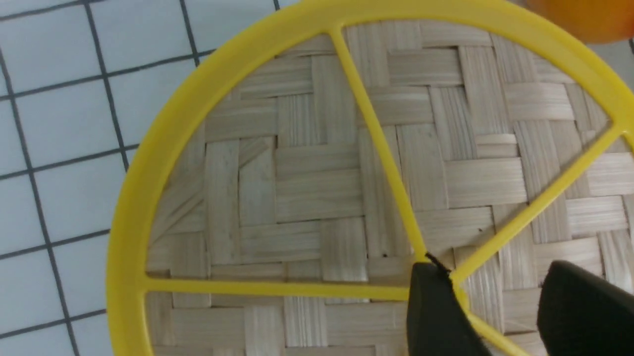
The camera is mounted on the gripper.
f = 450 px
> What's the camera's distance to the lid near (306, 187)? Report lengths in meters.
The camera is 0.153 m from the lid near (306, 187).
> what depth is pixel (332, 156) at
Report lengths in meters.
I'd say 0.155 m.
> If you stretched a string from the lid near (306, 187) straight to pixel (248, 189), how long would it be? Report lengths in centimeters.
approx 2.0 cm
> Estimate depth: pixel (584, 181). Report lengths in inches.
The depth is 6.3 in.
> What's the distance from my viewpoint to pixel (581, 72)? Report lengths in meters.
0.166 m, roughly.
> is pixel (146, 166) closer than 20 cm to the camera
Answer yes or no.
yes
